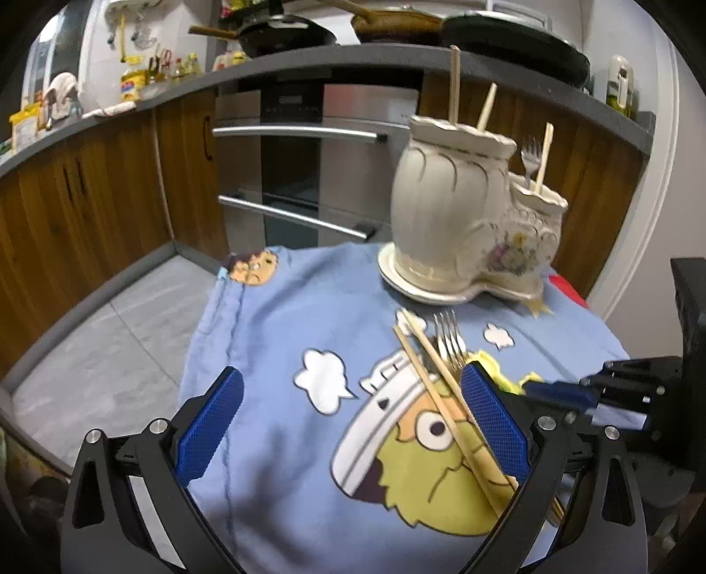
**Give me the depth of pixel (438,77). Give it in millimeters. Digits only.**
349

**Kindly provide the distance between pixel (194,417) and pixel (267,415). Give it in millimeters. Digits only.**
78

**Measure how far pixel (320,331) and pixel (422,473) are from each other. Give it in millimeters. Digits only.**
121

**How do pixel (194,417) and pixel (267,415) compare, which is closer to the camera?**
pixel (194,417)

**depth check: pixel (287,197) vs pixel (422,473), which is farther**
pixel (287,197)

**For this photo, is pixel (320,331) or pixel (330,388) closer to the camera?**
pixel (330,388)

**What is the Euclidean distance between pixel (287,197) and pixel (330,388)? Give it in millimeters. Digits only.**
592

